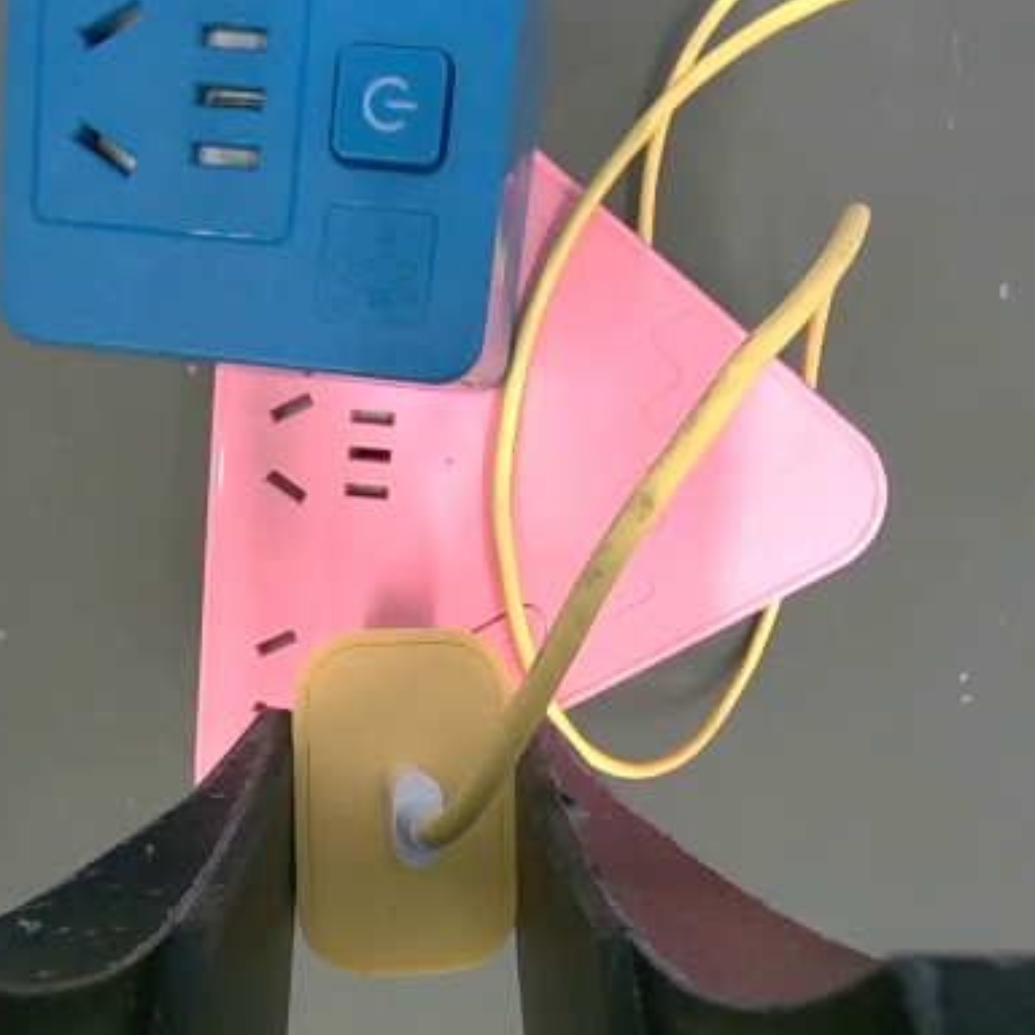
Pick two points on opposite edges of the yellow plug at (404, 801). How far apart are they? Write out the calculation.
True size ~ 4.2 cm
Opposite edges: (400, 631), (408, 970)
Size in the image = sqrt((408 - 400)**2 + (970 - 631)**2) = 339 px
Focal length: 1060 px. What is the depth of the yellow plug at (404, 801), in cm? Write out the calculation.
Distance = focal length * true size / size in the image = 1060 * 4.2 / 339 = 13.1 cm
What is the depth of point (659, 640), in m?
0.18
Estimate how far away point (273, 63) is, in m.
0.12
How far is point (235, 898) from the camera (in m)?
0.09
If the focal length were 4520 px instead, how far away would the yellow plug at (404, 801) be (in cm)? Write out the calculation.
Distance = focal length * true size / size in the image = 4520 * 4.2 / 339 = 56.0 cm
